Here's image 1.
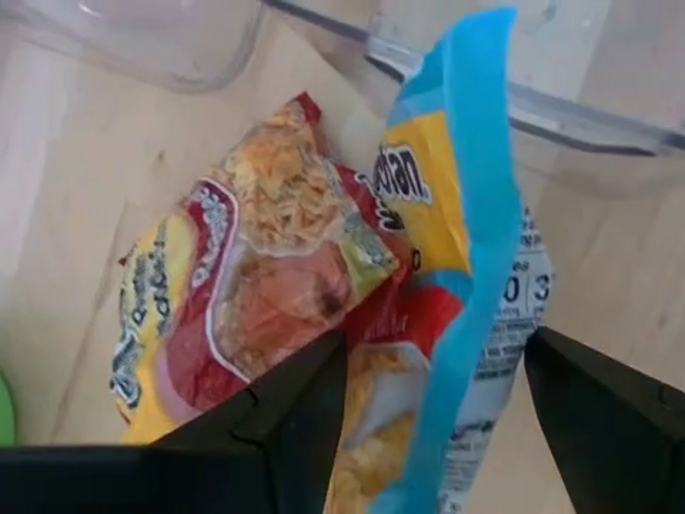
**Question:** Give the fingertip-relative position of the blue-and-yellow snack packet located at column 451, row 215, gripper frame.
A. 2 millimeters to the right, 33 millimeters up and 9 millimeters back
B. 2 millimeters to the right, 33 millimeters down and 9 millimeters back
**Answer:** A.

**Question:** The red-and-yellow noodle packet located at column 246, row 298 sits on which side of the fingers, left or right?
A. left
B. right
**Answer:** A.

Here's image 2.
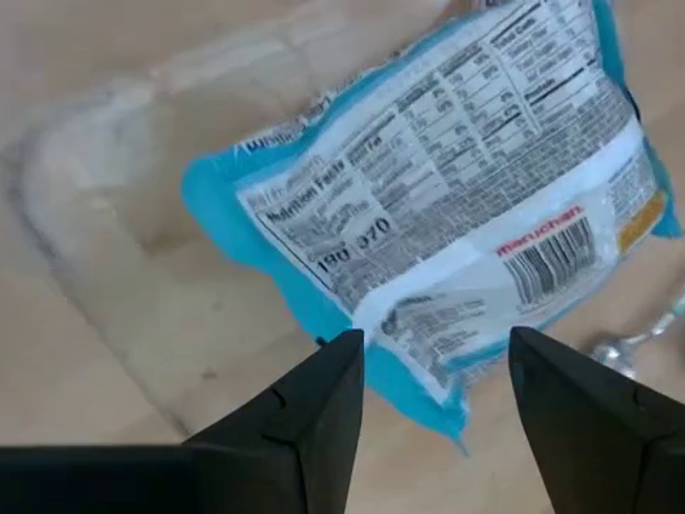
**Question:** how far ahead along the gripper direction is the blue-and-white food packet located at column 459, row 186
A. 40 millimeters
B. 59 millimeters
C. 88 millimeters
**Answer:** A.

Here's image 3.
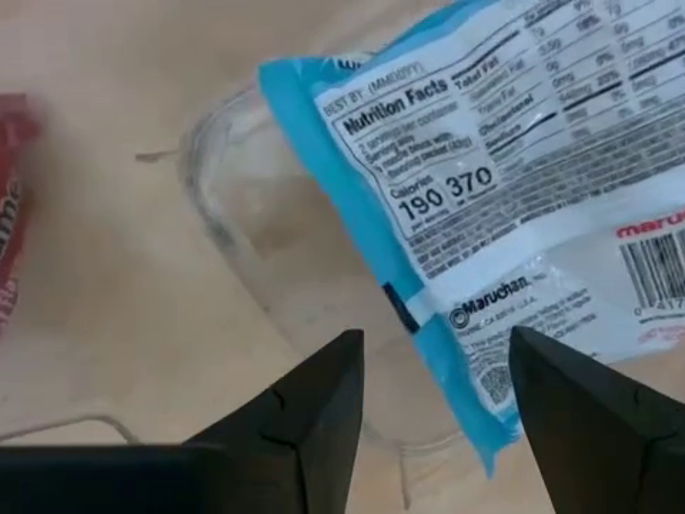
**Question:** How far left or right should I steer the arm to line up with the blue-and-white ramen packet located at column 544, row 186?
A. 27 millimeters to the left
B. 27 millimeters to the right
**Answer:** B.

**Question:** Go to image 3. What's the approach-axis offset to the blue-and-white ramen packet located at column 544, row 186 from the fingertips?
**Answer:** 16 millimeters

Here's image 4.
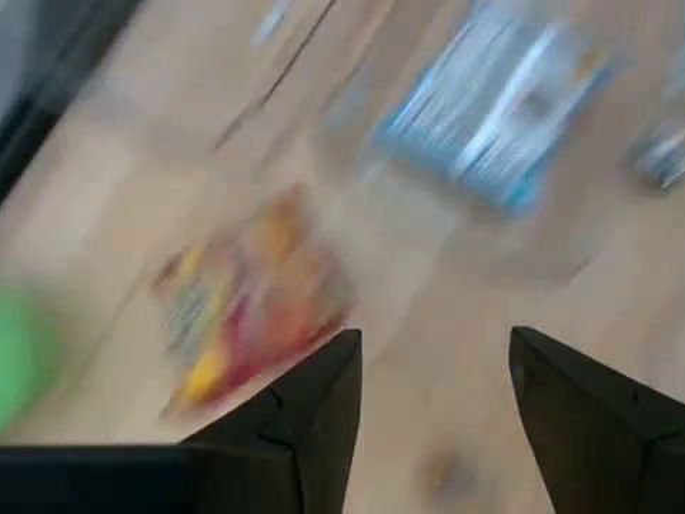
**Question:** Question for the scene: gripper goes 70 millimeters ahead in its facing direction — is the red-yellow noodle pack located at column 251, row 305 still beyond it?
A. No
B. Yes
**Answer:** B.

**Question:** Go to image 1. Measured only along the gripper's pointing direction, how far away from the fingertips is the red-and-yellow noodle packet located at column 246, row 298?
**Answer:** 12 millimeters

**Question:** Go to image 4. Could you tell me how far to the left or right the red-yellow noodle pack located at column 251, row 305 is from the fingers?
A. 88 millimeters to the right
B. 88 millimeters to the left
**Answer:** B.

